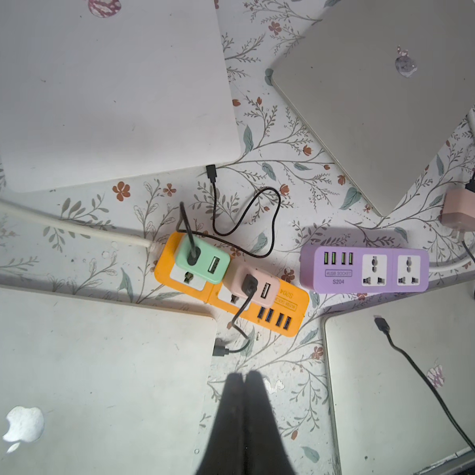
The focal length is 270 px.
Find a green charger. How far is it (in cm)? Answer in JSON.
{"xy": [203, 261], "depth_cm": 20.7}
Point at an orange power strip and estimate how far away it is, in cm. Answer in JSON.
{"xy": [162, 269], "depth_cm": 24.0}
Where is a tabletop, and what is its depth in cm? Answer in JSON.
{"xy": [299, 172], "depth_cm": 30.2}
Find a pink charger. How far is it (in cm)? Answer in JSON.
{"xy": [266, 282], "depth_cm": 21.8}
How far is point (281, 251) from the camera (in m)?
0.298
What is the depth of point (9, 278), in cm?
23.5
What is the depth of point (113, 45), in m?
0.241
